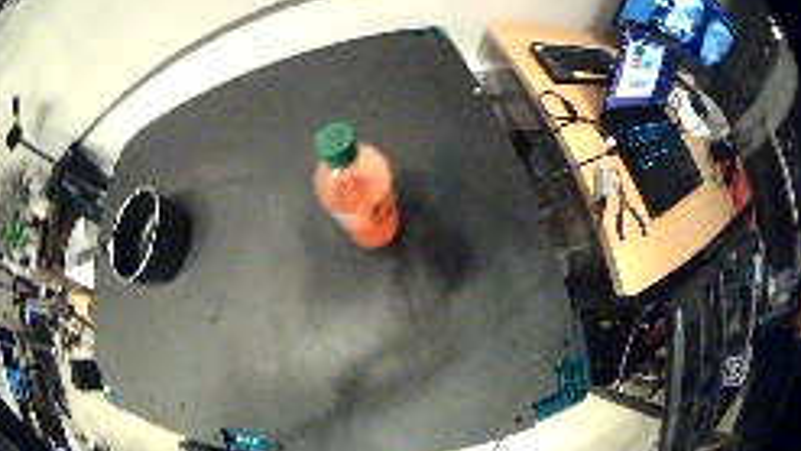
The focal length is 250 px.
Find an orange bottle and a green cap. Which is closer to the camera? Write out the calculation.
Orange bottle: at (358, 189), depth ≈ 20.7 cm
Green cap: at (335, 137), depth ≈ 17.6 cm
Comparison: 17.6 < 20.7
Answer: green cap
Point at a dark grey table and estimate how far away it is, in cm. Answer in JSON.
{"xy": [299, 322], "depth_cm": 34.5}
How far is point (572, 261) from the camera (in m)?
0.98
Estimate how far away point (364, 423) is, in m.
0.28
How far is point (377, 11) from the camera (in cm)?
53.4
